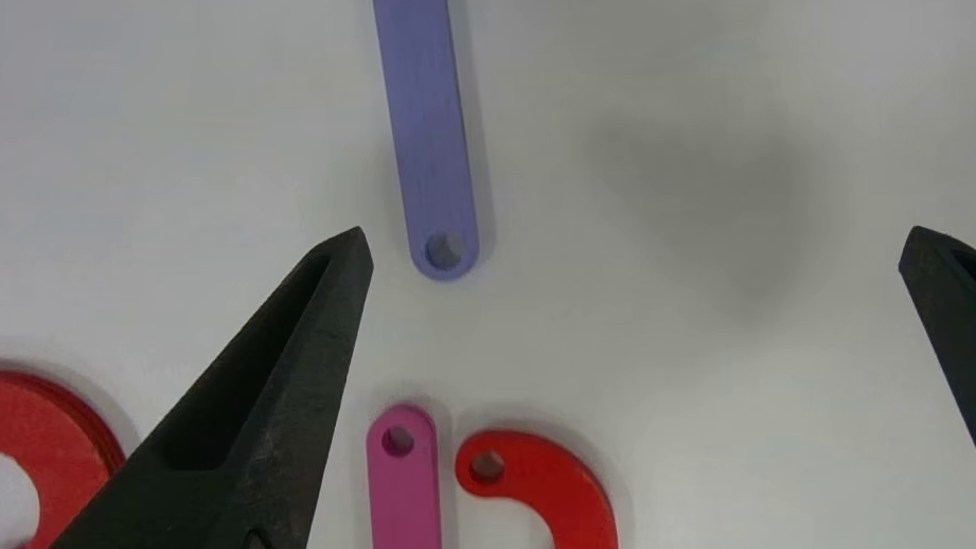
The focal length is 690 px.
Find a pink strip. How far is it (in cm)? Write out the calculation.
Pixel: (401, 440)
Endpoints: (372, 529), (440, 526)
Apparent size = sqrt((440 - 372)**2 + (529 - 526)**2) = 68 px
Actual size ~ 1.9 cm
Depth = focal length * actual size / apparent size = 690 * 1.9 / 68 = 19.3 cm
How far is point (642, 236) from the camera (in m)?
0.192
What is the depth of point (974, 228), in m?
0.196
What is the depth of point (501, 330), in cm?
19.3
